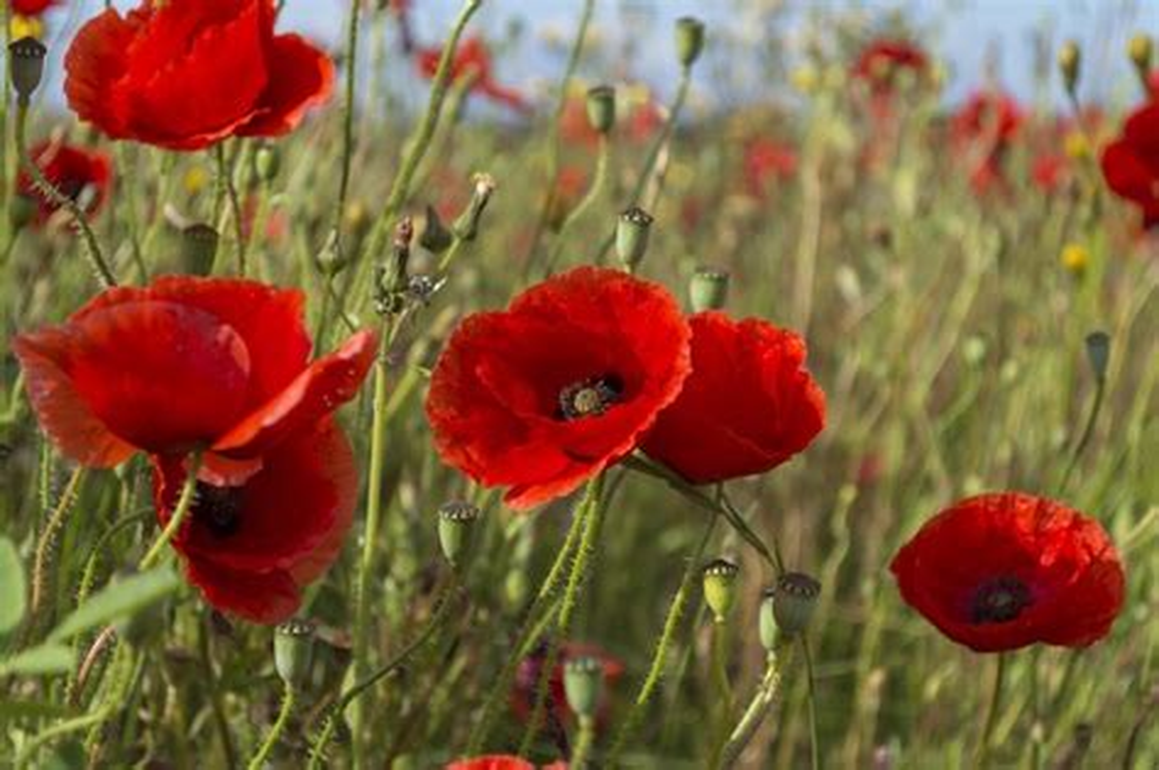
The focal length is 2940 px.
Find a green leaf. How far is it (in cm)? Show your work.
Location: (118, 602)
Edges: (50, 636), (174, 573)
Span in pixels = sqrt((174 - 50)^2 + (636 - 573)^2) = 139 px
Physical span: about 2.8 cm
Depth = focal length * physical span / span in pixels = 2940 * 2.8 / 139 = 59.2 cm
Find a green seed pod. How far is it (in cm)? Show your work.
Location: (294, 651)
Edges: (292, 688), (294, 619)
Span in pixels = sqrt((294 - 292)^2 + (688 - 619)^2) = 69 px
Physical span: about 1.7 cm
Depth = focal length * physical span / span in pixels = 2940 * 1.7 / 69 = 72.4 cm
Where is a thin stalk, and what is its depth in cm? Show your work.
Location: (177, 514)
Edges: (147, 568), (199, 453)
Span in pixels = sqrt((199 - 147)^2 + (568 - 453)^2) = 126 px
Physical span: about 3.0 cm
Depth = focal length * physical span / span in pixels = 2940 * 3.0 / 126 = 70.0 cm
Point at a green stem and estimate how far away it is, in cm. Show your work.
Location: (661, 649)
Edges: (612, 766), (715, 517)
Span in pixels = sqrt((715 - 612)^2 + (766 - 517)^2) = 269 px
Physical span: about 7.2 cm
Depth = focal length * physical span / span in pixels = 2940 * 7.2 / 269 = 78.7 cm
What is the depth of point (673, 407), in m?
0.760
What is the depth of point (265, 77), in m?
0.864
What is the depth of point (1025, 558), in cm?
89.4
